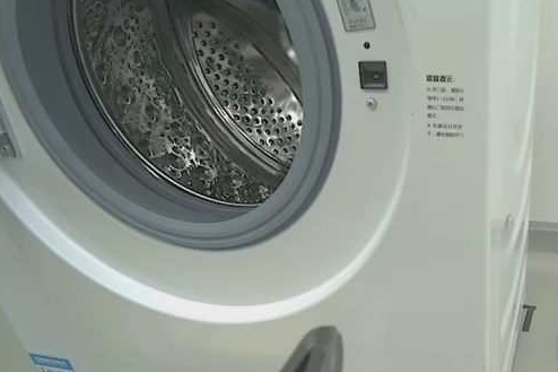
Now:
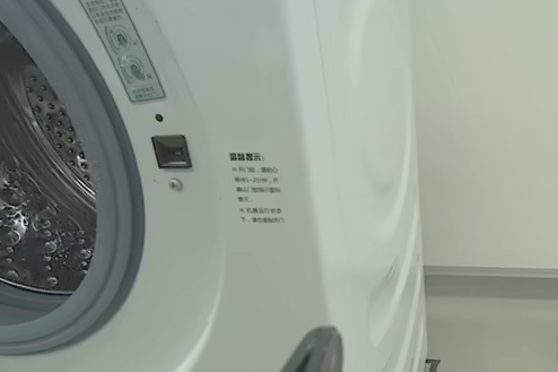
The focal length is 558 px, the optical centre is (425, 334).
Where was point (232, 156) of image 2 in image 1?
[428, 77]
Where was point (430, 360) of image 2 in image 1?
[527, 305]
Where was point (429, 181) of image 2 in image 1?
[537, 136]
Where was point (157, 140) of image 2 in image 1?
[362, 65]
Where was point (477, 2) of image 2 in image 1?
out of view
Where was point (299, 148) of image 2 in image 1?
[485, 72]
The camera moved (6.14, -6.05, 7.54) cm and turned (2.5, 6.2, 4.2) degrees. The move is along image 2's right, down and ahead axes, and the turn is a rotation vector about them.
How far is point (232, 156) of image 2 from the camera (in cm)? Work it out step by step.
Match in image 1: (428, 77)
Lens distortion: small
With the camera's turn undone = (428, 77) rotated by (-2.5, -6.2, -4.2) degrees = (350, 107)
Disparity in x = 350 - 232 = 118 px
Pixels from centre = 350 - 425 = -75 px
Depth = (focal length * move right - pixels from centre * move ahead) / disparity = (558 * 6.14 - (-75) * 7.54) / 118 = (3426.12 - (-565.5)) / 118 = 3991.62 / 118 = 33.8 cm
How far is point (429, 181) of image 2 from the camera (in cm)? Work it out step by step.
Match in image 1: (537, 136)
Lens distortion: small
With the camera's turn undone = (537, 136) rotated by (-2.5, -6.2, -4.2) degrees = (461, 160)
Disparity in x = 461 - 429 = 32 px
Pixels from centre = 461 - 425 = 36 px
Depth = (focal length * move right - pixels from centre * move ahead) / disparity = (558 * 6.14 - 36 * 7.54) / 32 = (3426.12 - 271.44) / 32 = 3154.68 / 32 = 98.6 cm
